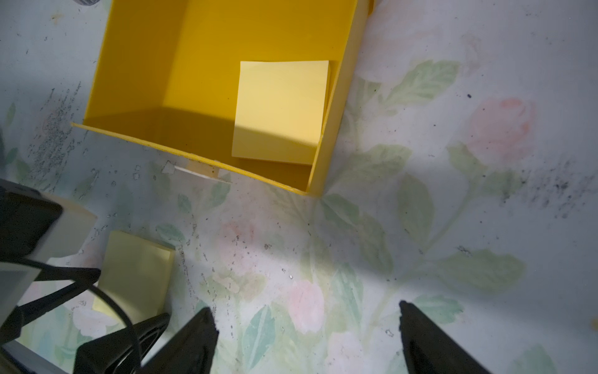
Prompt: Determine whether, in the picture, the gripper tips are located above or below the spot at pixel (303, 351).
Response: Above.

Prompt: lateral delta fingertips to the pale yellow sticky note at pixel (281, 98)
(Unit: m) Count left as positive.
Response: 0.023

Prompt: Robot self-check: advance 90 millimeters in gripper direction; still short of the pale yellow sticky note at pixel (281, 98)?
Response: Yep.

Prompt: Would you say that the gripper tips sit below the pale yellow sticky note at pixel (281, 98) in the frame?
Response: Yep.

